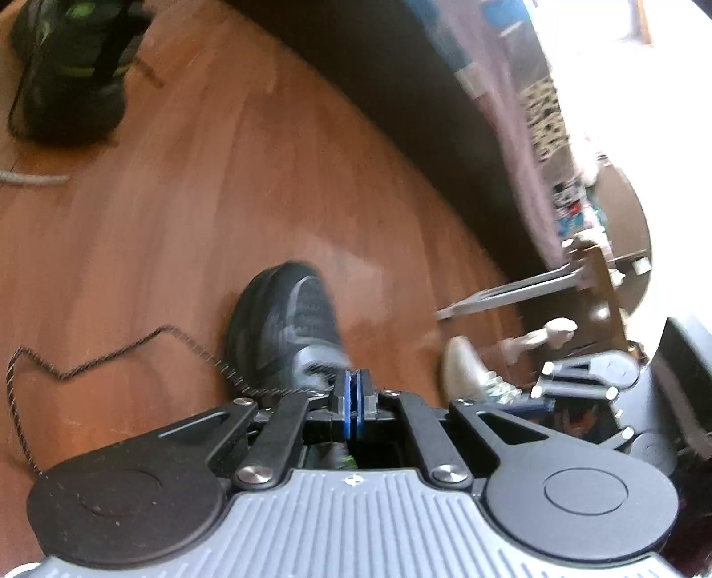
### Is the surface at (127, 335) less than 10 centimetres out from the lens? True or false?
false

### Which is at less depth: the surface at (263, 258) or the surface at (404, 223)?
Closer: the surface at (263, 258)

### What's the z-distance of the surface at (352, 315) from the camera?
Close to 39.2 centimetres.

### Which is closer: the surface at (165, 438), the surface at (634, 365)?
The surface at (165, 438) sits closer.

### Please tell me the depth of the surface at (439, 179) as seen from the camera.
88.5 centimetres, roughly.

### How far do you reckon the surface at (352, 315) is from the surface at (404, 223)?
Around 30.5 centimetres, point to point.

